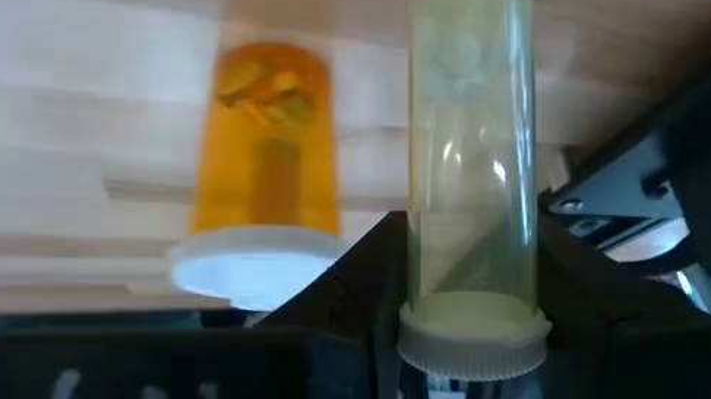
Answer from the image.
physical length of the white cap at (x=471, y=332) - 1.0 inches
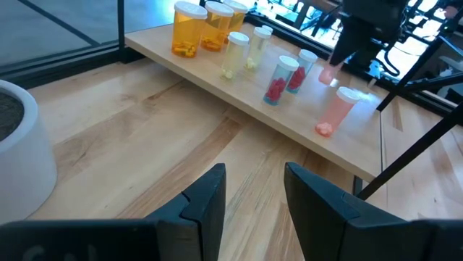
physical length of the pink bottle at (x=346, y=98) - 2.5 inches
